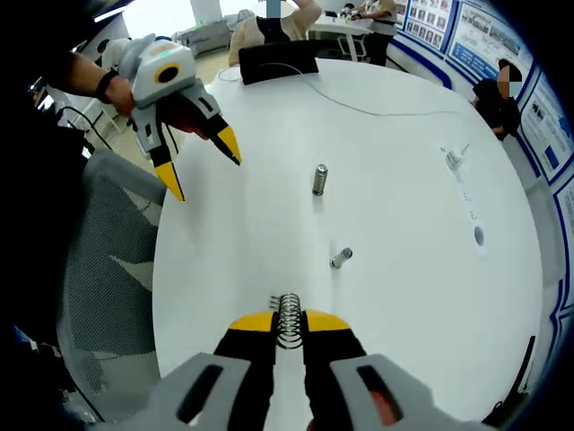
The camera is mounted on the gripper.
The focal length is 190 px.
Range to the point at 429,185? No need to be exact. Close to 27 cm.
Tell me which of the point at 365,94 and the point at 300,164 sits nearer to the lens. Going with the point at 300,164.
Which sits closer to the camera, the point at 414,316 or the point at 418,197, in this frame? Pretty sure it's the point at 414,316.
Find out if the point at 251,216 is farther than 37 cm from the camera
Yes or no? No
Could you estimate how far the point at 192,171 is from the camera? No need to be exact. It's roughly 30 cm from the lens.
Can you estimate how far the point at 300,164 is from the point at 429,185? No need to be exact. Straight line: 24 cm.
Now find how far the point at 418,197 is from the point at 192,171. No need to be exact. 40 cm
